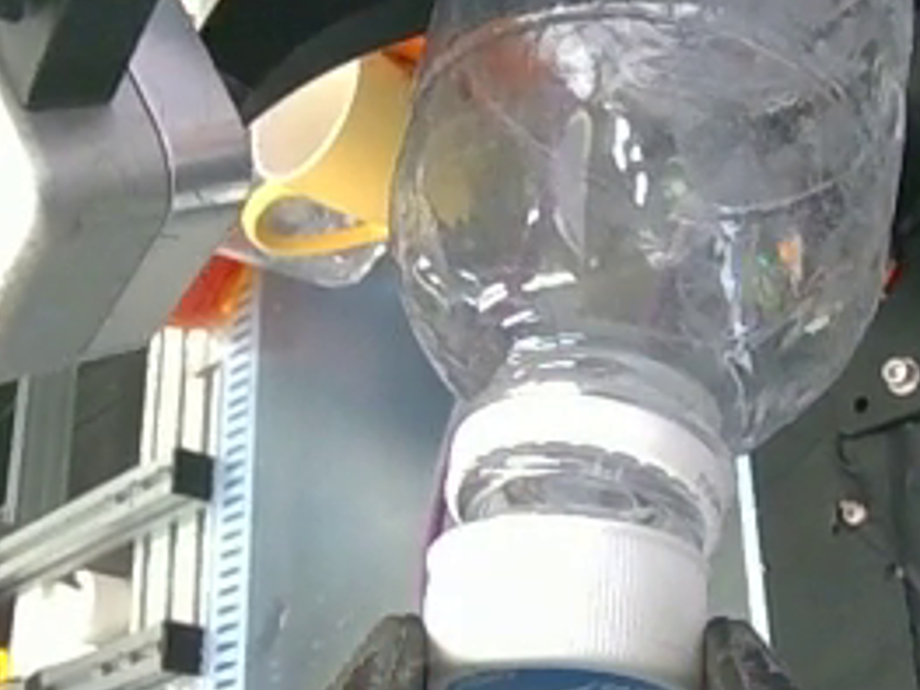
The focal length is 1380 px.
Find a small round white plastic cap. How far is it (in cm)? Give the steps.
Location: (561, 621)
Opposite edges: (428, 621), (704, 621)
Span in pixels = 704 - 428 = 276 px
Physical span ≈ 2.8 cm
Depth = focal length · physical span / span in pixels = 1380 · 2.8 / 276 = 14.0 cm
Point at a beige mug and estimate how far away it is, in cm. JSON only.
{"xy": [330, 141], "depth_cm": 64.0}
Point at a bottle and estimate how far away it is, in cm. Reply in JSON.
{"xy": [648, 176], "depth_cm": 16.7}
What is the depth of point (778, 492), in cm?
54.2
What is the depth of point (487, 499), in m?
0.14
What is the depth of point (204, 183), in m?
0.13
